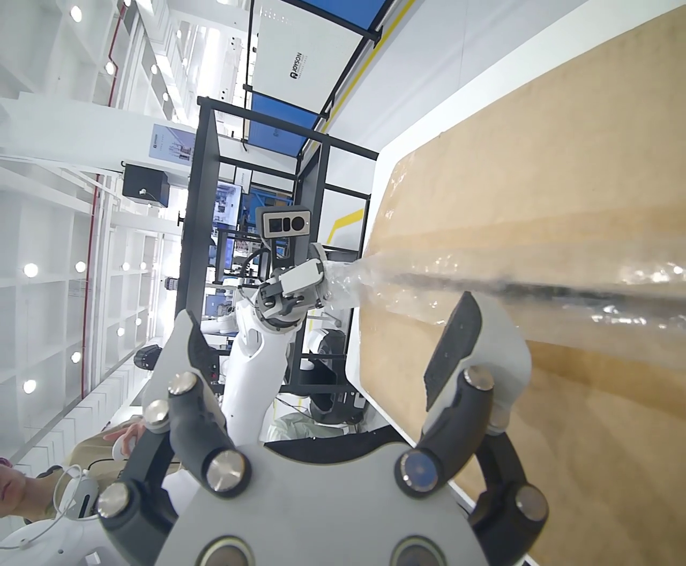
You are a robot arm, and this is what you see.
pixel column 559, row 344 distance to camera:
11 cm.
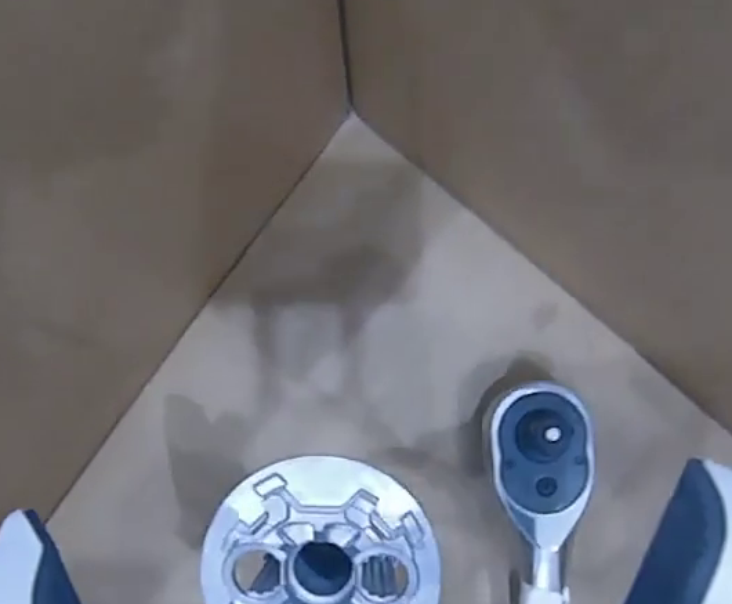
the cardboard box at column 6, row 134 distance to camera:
10 cm.
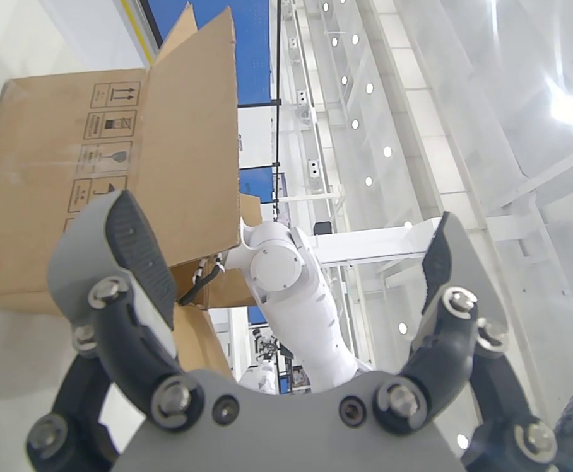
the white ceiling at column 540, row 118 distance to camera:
362 cm.
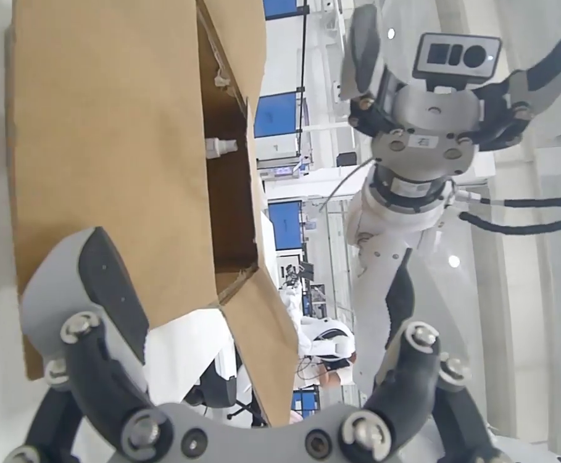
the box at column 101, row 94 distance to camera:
12 cm.
